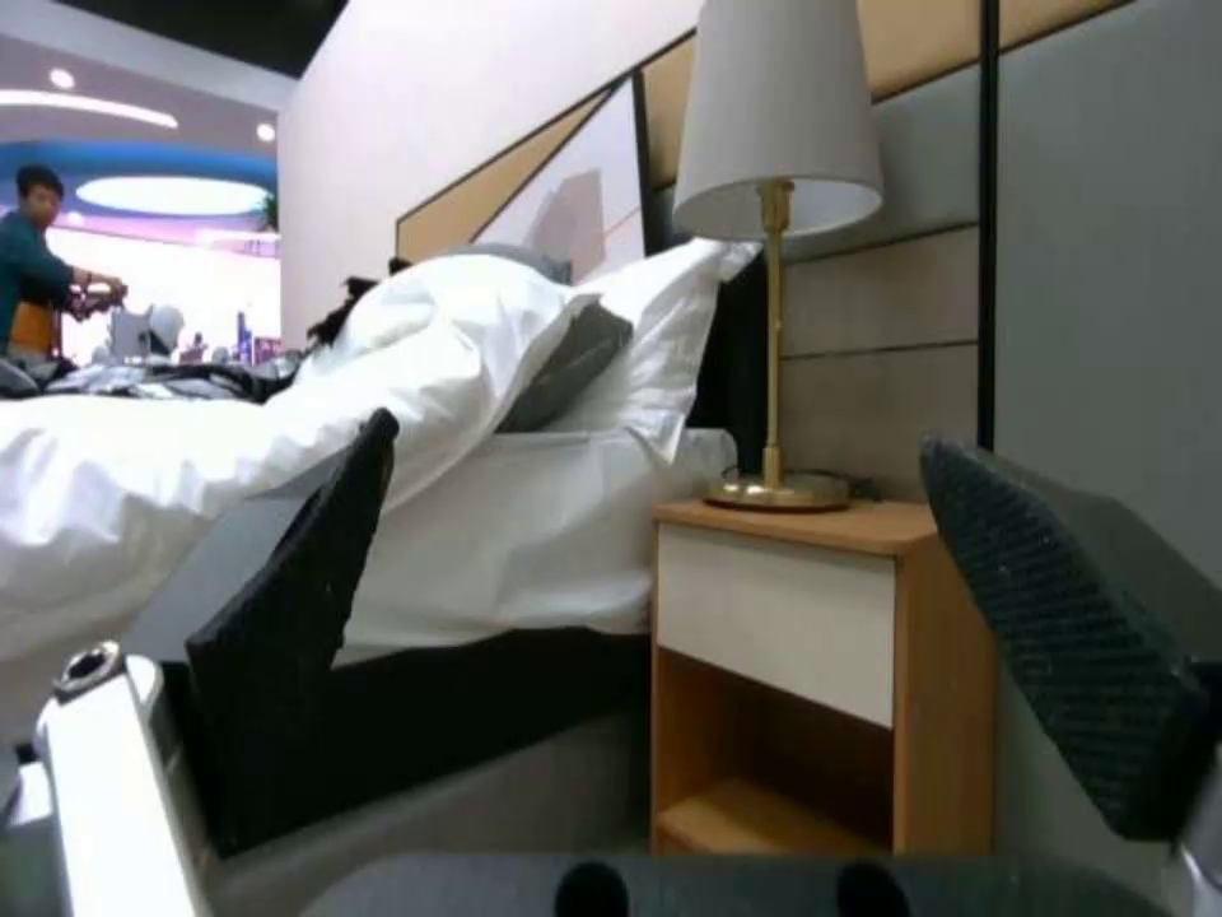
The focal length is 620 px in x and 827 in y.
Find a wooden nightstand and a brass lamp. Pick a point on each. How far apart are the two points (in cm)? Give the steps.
Wooden nightstand: pixel (825, 660), depth ≈ 72.2 cm
Brass lamp: pixel (778, 163), depth ≈ 77.4 cm
Offset across the image ≈ 45.5 cm
Depth offset = 77.4 - 72.2 = 5.2 cm
Total distance = sqrt(offset across the image^2 + depth offset^2) = sqrt(45.5^2 + 5.2^2) = 45.8 cm
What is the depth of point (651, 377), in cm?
104.1
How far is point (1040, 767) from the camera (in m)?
0.820
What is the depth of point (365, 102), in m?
2.720
